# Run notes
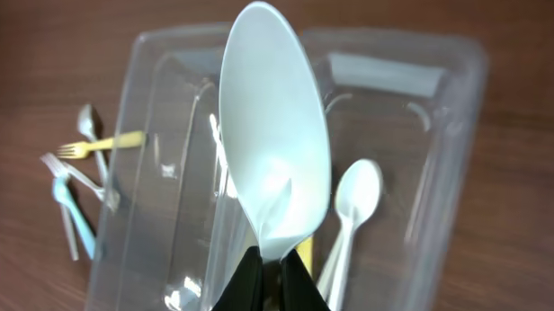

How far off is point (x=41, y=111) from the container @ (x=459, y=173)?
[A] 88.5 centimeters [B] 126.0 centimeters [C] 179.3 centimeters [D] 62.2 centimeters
[D]
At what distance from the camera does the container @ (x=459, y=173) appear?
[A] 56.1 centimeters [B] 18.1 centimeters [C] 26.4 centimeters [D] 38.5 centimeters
[C]
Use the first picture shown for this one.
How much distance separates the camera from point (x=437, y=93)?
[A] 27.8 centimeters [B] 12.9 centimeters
[A]
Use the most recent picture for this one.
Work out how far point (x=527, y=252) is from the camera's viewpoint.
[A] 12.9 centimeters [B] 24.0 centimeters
[B]
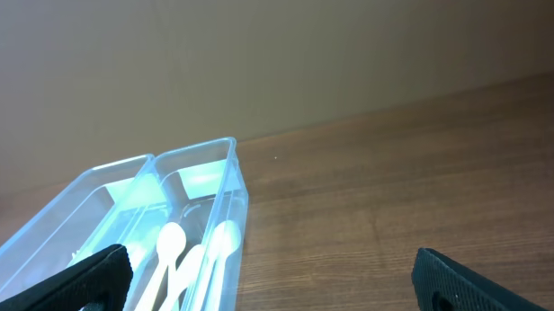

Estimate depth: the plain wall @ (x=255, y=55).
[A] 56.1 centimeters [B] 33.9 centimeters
[A]
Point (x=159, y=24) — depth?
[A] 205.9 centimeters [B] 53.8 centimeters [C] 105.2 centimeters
[B]
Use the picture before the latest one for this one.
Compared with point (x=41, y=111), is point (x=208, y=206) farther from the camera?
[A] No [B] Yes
[A]
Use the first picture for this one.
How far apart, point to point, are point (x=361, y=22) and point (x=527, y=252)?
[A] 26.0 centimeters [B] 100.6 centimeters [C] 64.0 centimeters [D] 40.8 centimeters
[A]
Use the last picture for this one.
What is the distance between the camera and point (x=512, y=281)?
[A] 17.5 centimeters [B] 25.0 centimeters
[B]
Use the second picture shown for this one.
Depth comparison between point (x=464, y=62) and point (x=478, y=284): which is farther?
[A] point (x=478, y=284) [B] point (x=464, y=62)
[B]
